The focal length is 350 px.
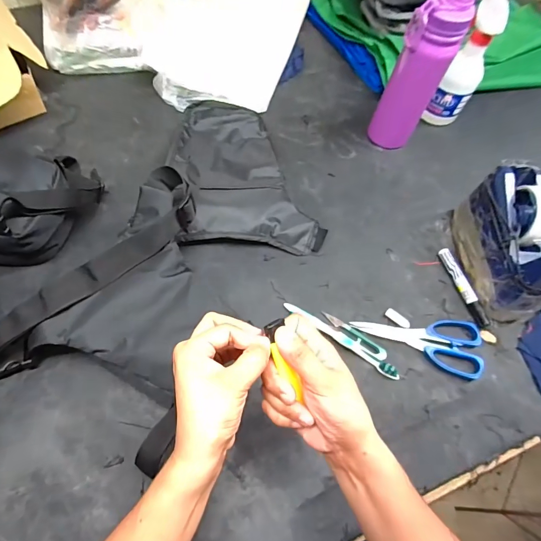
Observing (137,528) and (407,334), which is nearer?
(137,528)

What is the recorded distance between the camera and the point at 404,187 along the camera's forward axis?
2.247ft

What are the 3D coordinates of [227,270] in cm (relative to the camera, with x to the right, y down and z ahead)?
(-7.0, 0.4, 54.2)

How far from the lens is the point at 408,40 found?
0.606m

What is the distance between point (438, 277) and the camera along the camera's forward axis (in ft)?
1.955

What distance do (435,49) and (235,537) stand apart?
71.5 centimetres

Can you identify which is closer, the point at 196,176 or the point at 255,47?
the point at 196,176

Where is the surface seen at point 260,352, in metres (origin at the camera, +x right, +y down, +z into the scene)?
(-0.010, 0.065, 0.268)

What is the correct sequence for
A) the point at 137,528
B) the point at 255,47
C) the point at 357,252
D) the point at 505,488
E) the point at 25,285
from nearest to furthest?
the point at 137,528
the point at 25,285
the point at 357,252
the point at 255,47
the point at 505,488

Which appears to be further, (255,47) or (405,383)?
(255,47)

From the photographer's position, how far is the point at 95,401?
41.3cm

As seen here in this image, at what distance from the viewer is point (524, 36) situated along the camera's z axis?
90.3 centimetres

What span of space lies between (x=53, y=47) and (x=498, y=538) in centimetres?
177.6

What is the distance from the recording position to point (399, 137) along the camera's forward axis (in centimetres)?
71.6

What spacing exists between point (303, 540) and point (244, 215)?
0.435 metres

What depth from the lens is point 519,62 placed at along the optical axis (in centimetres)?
89.4

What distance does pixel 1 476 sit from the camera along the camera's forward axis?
0.350 m

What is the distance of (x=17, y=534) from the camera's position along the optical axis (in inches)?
12.73

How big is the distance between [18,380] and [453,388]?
0.578 metres

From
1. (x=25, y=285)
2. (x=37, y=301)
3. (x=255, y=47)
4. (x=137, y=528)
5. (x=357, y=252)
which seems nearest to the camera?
(x=137, y=528)

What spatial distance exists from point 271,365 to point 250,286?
0.839ft

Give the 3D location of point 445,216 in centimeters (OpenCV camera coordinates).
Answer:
(29.1, -8.6, 66.5)

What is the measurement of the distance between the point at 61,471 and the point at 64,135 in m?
0.584
